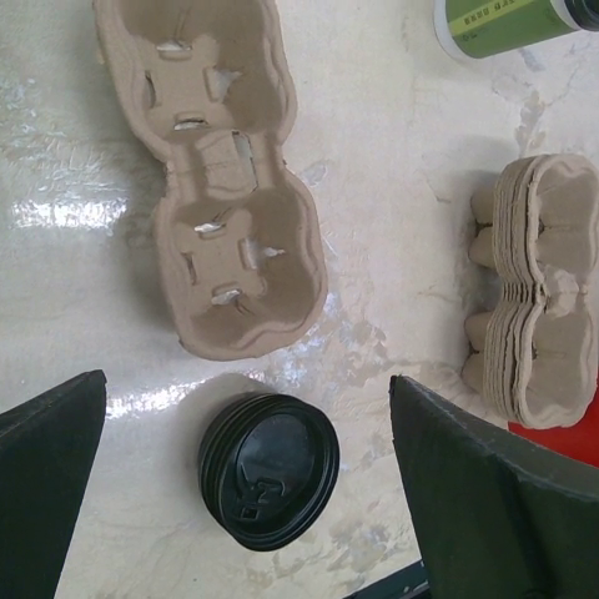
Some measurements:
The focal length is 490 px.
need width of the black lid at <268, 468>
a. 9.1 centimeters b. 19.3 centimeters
a.
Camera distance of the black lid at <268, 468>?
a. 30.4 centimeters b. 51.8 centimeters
a.
